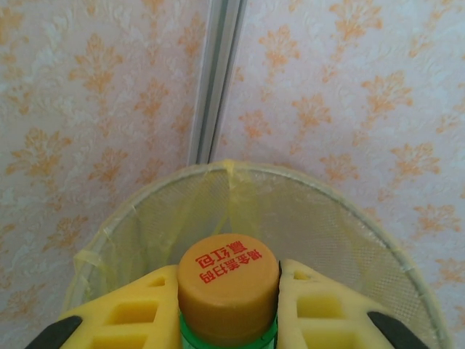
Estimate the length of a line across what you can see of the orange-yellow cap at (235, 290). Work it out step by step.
Actual span: about 2.6 cm
Endpoints: (178, 290), (277, 290)
Span in the image = 277 - 178 = 99 px
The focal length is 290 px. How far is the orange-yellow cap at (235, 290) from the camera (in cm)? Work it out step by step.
Depth = focal length * actual span / span in the image = 290 * 2.6 / 99 = 7.6 cm
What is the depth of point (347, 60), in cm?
33.7
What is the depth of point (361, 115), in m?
0.362
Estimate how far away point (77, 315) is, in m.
0.063
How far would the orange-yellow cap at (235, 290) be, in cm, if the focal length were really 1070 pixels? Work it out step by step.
Depth = focal length * actual span / span in the image = 1070 * 2.6 / 99 = 28.1 cm
